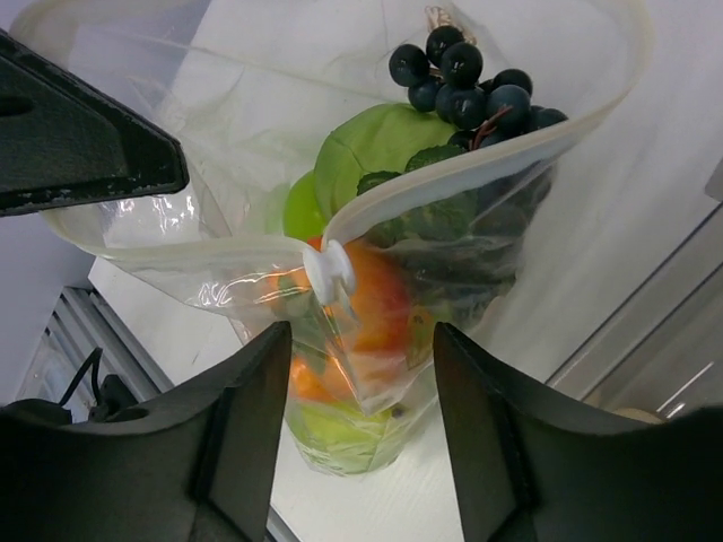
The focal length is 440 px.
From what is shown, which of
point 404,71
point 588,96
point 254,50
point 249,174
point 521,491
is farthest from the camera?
point 254,50

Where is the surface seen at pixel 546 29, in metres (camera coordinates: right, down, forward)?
(0.131, -0.180, 0.320)

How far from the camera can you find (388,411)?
203 mm

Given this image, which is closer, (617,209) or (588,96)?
(617,209)

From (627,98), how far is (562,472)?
0.987 feet

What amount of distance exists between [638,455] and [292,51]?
1.677ft

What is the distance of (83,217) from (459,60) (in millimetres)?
156

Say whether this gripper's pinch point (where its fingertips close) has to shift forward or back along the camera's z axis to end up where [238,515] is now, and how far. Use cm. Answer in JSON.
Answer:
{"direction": "back", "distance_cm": 5.9}

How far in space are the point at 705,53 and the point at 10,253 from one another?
763 millimetres

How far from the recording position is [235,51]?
530 mm

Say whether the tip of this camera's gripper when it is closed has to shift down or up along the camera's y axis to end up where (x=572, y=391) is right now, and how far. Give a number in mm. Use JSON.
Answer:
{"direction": "down", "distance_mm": 51}

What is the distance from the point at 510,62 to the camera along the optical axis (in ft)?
1.083

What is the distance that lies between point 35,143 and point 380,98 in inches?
12.86

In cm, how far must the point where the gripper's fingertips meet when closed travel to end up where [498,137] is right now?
10.9

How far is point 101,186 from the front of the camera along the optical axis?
0.363ft

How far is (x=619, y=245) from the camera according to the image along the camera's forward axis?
26.7 centimetres

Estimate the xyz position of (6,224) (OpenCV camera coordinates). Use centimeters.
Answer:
(-47.1, -6.8, 57.2)

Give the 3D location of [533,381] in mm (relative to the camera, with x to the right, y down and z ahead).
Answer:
(36, 23, 94)

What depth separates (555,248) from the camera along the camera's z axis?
0.288 meters

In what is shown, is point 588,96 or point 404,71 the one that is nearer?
point 404,71

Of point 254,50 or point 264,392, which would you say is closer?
point 264,392

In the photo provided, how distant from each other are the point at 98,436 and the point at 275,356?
0.080 metres

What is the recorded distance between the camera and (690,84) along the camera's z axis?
26.3cm

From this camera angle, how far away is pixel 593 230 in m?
0.277

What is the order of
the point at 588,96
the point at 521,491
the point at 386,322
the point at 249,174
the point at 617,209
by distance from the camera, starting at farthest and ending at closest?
the point at 249,174 → the point at 588,96 → the point at 617,209 → the point at 386,322 → the point at 521,491

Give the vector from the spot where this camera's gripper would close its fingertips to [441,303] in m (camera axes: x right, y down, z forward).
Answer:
(0.035, -0.007, 0.047)

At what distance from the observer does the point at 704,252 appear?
24.3 centimetres
